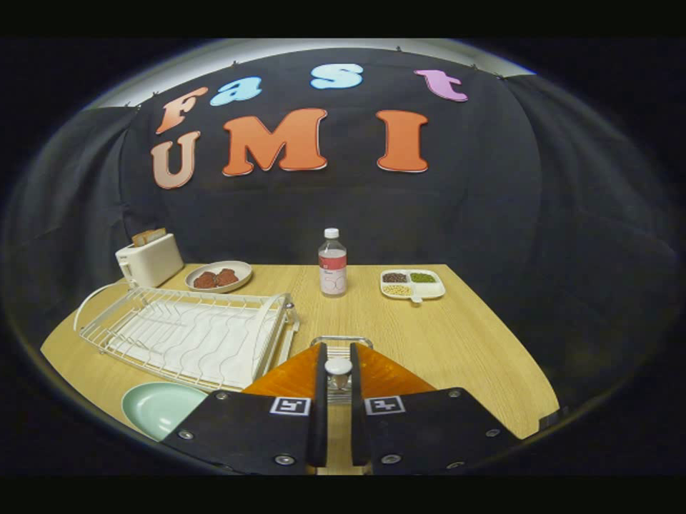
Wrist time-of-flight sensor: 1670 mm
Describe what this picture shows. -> A gripper reaches over a light wooden table holding a toaster, a dish rack, a bottle and some dishes, with colourful letters on a black curtain behind.
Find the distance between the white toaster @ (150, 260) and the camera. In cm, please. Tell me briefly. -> Approximately 50.7 centimetres.
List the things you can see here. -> There is a toaster, a plate of reddish-brown food, a bottle, a sectioned dish of small items, a wire dish rack, a green plate, a gripper and some large letters.
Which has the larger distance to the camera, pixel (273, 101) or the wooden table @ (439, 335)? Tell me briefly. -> That's pixel (273, 101).
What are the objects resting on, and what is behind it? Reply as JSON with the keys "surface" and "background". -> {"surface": "light wooden table", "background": "black curtain with colourful letters on it"}
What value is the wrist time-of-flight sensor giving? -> The wrist time-of-flight sensor reads 1670 mm.
